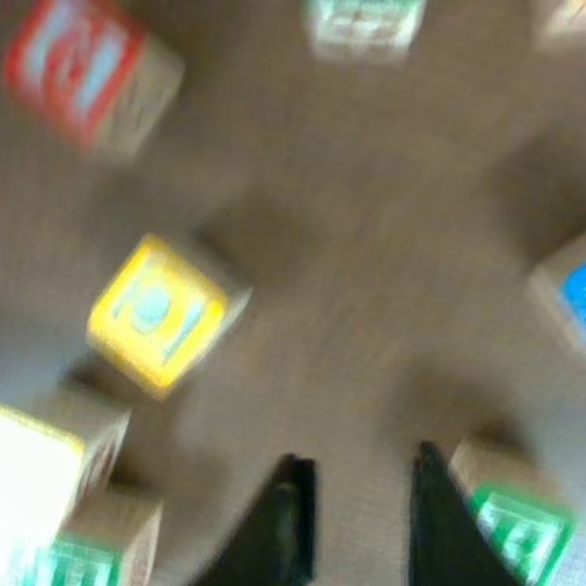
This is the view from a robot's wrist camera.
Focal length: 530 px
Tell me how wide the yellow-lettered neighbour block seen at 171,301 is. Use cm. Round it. About 3 cm.
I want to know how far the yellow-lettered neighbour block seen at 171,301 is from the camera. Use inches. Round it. About 6 in.
